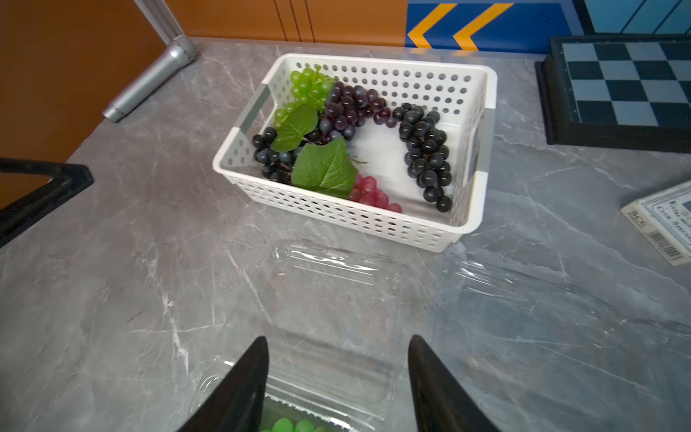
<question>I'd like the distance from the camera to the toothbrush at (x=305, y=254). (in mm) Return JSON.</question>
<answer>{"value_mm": null}</answer>
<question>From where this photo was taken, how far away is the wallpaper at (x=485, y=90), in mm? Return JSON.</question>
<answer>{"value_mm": null}</answer>
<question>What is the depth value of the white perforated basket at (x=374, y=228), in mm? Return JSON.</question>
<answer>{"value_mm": 284}</answer>
